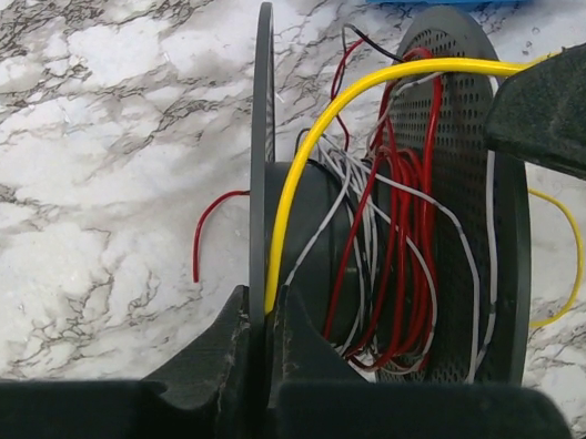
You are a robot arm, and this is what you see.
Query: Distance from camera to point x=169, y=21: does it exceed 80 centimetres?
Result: No
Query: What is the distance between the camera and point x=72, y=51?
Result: Roughly 30.9 centimetres
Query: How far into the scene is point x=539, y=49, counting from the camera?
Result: Roughly 34.8 centimetres
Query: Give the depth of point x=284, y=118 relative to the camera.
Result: Roughly 32.0 centimetres
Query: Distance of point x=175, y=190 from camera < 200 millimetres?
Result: No
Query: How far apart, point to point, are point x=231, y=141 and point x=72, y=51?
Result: Roughly 11.6 centimetres
